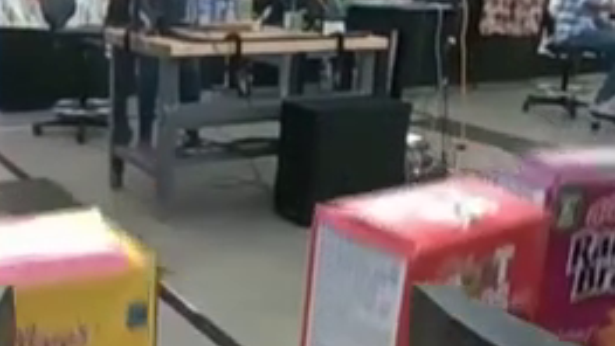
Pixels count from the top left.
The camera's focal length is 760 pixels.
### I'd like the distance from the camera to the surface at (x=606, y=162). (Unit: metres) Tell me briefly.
Maybe 0.33 meters.

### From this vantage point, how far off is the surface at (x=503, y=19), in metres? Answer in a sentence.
The camera is 5.51 meters from the surface at (x=503, y=19).

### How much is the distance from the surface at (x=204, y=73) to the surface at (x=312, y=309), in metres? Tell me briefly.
Straight line: 3.67 meters.

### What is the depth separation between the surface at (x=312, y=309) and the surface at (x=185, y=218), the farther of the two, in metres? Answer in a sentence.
The surface at (x=185, y=218) is 3.35 meters farther back.

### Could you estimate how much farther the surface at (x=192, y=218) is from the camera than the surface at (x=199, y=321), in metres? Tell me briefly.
Approximately 1.00 meters.

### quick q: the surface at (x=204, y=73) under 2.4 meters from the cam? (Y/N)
N.

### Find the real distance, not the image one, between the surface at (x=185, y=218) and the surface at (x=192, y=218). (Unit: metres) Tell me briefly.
Just about 0.03 meters.

